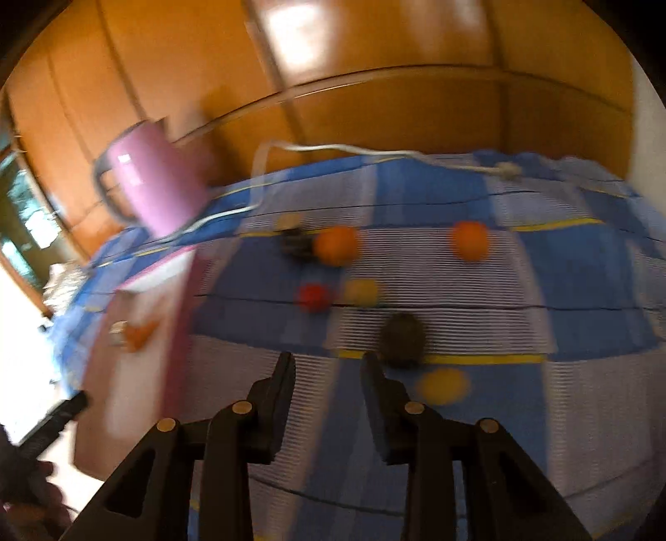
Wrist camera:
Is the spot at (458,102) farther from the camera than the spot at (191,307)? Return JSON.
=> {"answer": true}
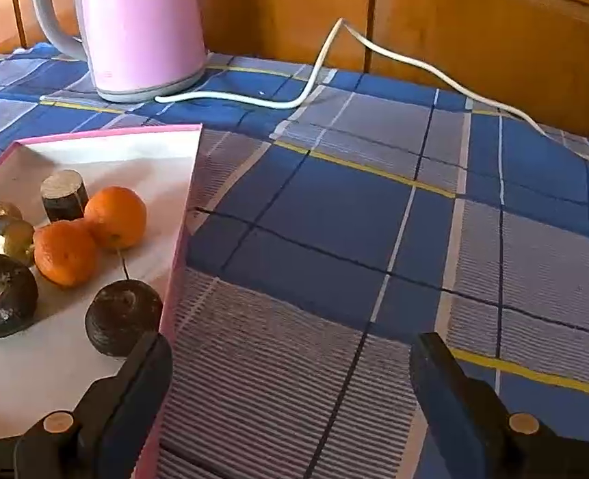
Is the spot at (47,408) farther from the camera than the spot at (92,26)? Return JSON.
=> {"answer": false}
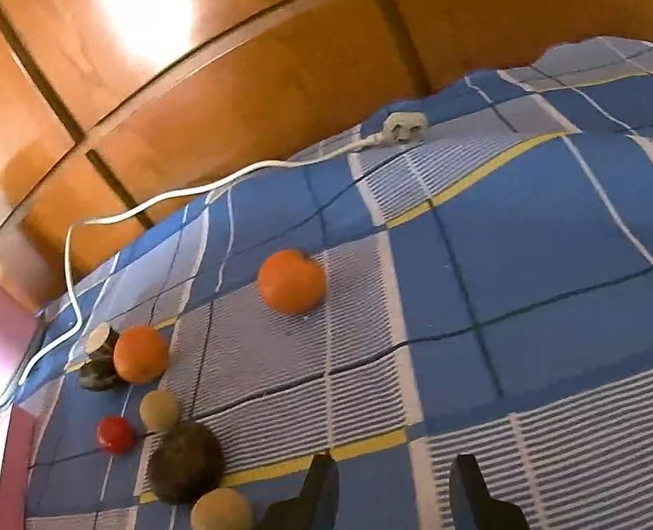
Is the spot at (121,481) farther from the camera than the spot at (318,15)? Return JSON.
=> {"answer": false}
